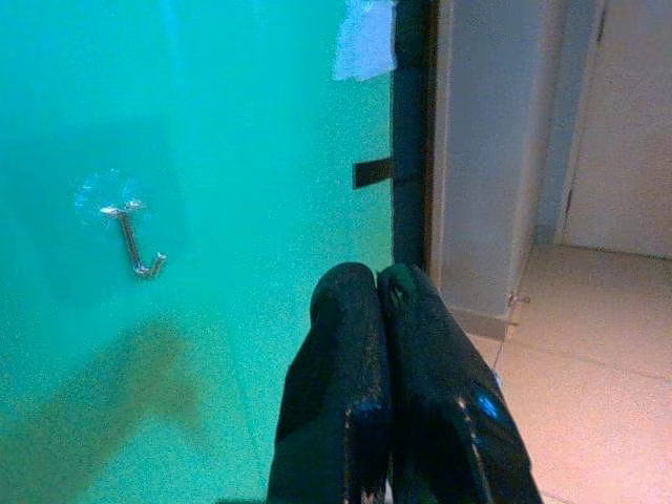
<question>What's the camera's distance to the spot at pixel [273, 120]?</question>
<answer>20.5 centimeters.</answer>
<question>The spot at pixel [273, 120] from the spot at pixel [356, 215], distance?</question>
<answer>10.9 centimeters.</answer>
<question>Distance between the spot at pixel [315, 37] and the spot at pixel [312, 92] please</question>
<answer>2.8 centimeters.</answer>
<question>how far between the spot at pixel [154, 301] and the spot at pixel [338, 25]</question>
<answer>18.5 centimeters.</answer>
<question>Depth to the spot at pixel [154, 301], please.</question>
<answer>15.5 centimeters.</answer>
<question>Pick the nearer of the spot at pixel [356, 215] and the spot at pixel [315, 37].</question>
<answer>The spot at pixel [315, 37].</answer>
